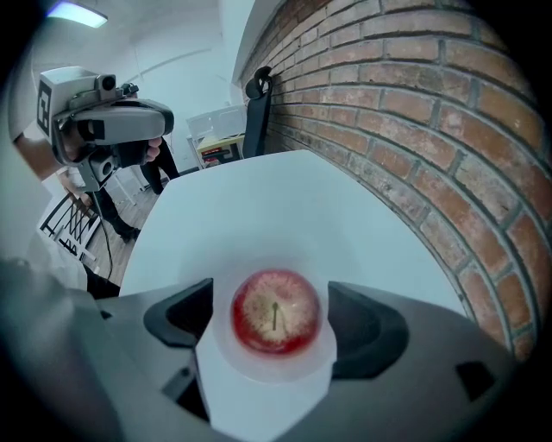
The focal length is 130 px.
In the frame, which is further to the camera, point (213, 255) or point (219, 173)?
point (219, 173)

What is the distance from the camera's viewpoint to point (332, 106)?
0.981 ft

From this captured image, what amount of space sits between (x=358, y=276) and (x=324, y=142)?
436 millimetres

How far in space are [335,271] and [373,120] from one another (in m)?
0.334

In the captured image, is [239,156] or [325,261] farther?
[239,156]

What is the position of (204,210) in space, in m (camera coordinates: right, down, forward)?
(-0.158, -0.025, 0.286)

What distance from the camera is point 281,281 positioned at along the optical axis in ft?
0.325

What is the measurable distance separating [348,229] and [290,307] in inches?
7.61

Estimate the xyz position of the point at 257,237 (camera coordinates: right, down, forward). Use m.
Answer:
(-0.025, 0.030, 0.224)

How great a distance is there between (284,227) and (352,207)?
0.528ft

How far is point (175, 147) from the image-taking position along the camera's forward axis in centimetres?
176.6

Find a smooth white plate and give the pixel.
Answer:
(278,369)

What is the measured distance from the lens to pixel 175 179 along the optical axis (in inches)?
16.90

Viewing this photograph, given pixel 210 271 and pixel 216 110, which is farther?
pixel 216 110

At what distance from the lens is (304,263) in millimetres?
186

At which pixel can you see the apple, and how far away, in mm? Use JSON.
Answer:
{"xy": [276, 309], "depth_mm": 85}

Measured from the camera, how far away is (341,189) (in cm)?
30.4

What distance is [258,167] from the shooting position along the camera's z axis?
16.42 inches

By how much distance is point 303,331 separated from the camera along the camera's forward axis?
74 millimetres
